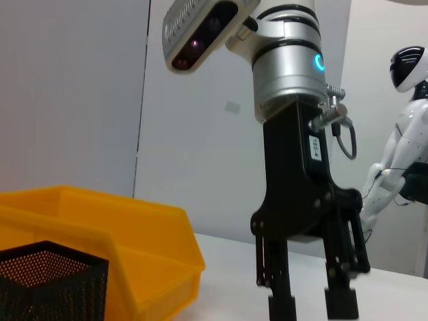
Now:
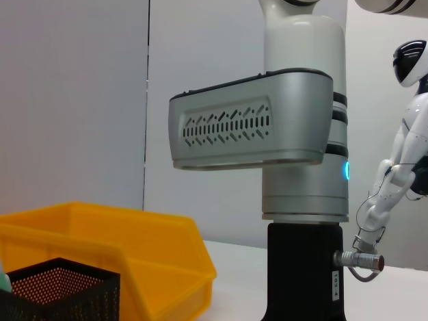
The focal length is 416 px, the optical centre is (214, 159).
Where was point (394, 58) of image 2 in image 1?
[392, 63]
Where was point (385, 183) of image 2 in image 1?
[374, 187]
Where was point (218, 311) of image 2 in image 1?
[204, 304]
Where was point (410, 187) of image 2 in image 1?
[399, 192]
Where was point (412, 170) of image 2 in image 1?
[402, 175]
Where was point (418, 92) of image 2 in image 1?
[412, 98]
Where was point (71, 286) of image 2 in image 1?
[57, 270]
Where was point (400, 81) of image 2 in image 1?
[396, 86]
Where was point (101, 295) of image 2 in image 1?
[88, 280]
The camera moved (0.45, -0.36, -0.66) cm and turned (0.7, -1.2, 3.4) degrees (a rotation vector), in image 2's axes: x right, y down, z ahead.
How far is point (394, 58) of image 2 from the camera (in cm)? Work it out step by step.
In image 1: (392, 63)
Lens distortion: small
With the camera's turn undone = (392, 63) rotated by (-0.7, 1.2, -3.4) degrees = (396, 57)
Disparity in x = 396 - 394 = 2 px, too small to triangulate
Estimated depth ~ 198.6 cm
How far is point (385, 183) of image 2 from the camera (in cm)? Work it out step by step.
In image 1: (374, 187)
Lens distortion: small
With the camera's turn undone = (374, 187) rotated by (-0.7, 1.2, -3.4) degrees = (386, 182)
Disparity in x = 386 - 385 = 1 px, too small to triangulate
Estimated depth ~ 186.8 cm
